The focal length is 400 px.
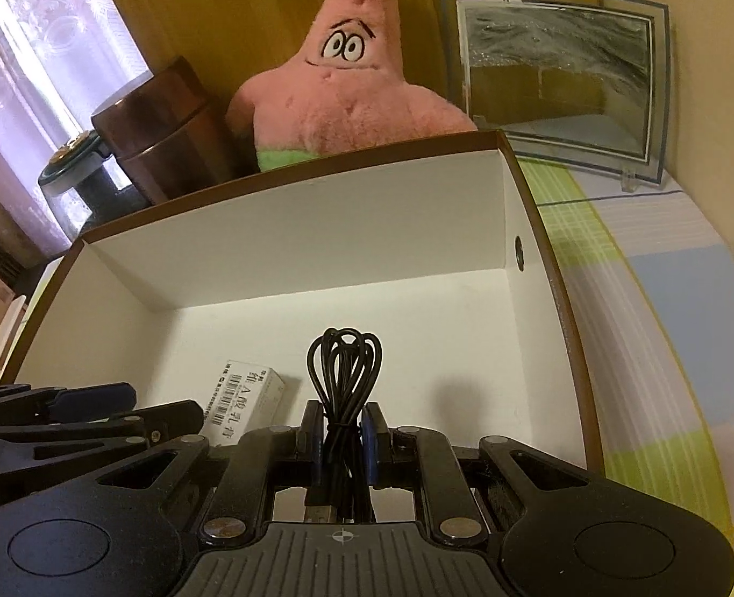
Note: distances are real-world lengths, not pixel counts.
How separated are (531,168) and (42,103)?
1.547m

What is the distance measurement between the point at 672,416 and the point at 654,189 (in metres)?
0.228

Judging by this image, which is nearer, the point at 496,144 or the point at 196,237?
the point at 496,144

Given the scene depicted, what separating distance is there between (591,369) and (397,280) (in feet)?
0.518

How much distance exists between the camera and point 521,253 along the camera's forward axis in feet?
0.713

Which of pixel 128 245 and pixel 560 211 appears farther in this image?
pixel 560 211

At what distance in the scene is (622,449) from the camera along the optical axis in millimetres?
191

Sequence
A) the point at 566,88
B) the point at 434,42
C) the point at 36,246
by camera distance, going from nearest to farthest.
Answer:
the point at 566,88
the point at 434,42
the point at 36,246

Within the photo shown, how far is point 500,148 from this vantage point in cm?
21.0

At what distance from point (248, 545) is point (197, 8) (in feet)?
1.432

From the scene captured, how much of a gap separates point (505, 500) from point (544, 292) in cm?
11.5

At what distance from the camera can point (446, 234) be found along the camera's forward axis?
269mm

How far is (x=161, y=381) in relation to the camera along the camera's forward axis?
307 millimetres

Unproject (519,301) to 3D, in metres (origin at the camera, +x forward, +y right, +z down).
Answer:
(0.246, 0.097, 0.001)

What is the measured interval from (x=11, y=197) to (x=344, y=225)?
1.852m

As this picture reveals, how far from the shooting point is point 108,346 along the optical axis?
306mm

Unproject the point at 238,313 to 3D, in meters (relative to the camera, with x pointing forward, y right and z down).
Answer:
(0.332, -0.109, 0.012)

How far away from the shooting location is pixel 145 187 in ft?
1.112

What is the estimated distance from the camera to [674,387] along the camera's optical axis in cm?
20.1

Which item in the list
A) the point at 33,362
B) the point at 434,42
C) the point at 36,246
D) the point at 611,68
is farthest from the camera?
the point at 36,246

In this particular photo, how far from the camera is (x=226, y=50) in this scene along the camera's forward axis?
0.337m

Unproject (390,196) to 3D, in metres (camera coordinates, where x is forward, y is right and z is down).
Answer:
(0.247, 0.015, -0.064)
